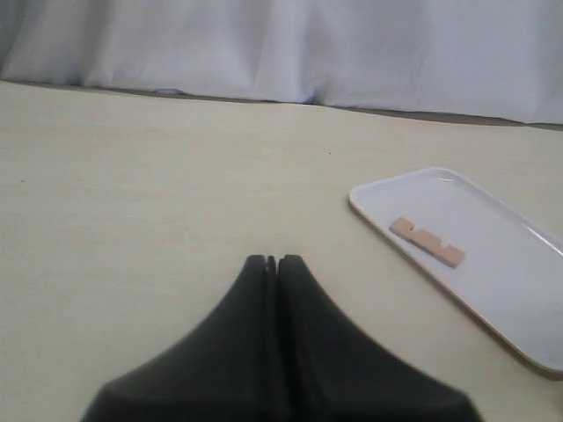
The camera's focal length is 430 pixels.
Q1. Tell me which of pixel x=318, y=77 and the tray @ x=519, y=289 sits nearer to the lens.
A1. the tray @ x=519, y=289

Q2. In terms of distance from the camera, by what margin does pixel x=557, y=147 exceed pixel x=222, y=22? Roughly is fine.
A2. 97 millimeters

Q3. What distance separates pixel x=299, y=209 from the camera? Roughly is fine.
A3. 461 millimeters

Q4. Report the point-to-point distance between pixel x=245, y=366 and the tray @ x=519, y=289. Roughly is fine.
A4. 417 millimeters

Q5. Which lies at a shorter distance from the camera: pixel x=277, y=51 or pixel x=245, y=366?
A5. pixel x=245, y=366

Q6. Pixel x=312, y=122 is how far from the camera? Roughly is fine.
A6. 658 millimeters

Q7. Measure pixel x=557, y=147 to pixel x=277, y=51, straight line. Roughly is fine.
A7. 481 millimeters

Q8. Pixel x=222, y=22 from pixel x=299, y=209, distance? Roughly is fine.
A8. 319 millimeters

